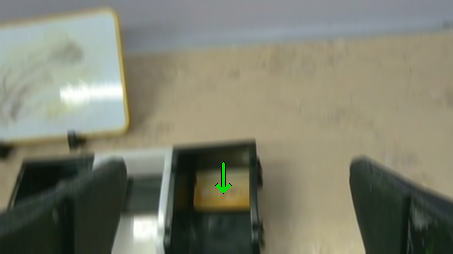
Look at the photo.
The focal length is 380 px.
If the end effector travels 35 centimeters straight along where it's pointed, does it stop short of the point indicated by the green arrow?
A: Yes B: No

B

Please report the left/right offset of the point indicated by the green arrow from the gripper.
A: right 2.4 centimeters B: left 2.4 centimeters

B

